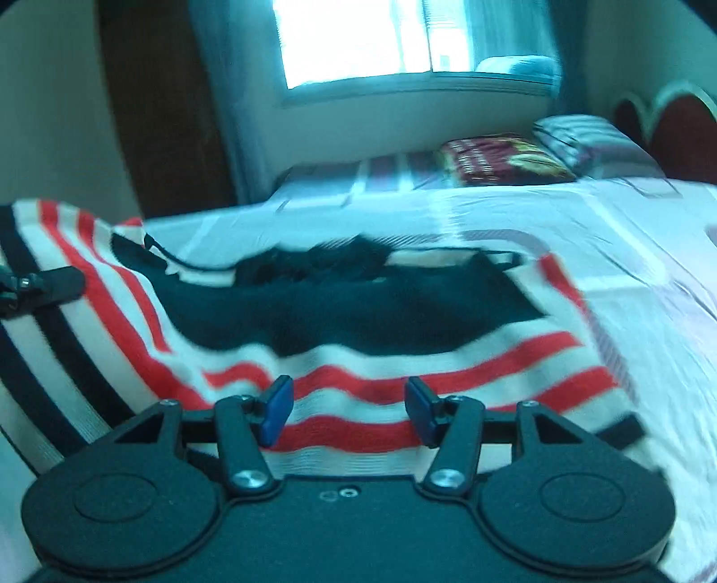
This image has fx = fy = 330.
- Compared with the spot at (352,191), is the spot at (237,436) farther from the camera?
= No
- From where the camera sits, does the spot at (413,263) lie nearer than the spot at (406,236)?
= Yes
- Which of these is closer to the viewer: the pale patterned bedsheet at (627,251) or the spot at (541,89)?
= pale patterned bedsheet at (627,251)
